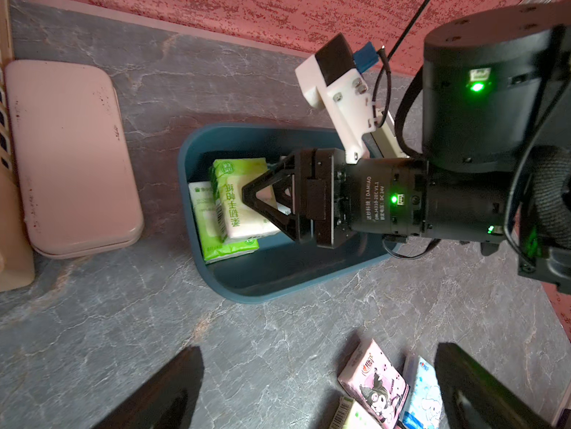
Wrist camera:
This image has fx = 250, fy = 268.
Would taping a card over the right half of the image leave the pink case near x=83, y=213 mostly uncovered?
yes
Seen from the wrist camera, if the green packet near x=216, y=251 were carried over to a box held by the gripper, which way would the green packet near x=216, y=251 move, right or left?
right
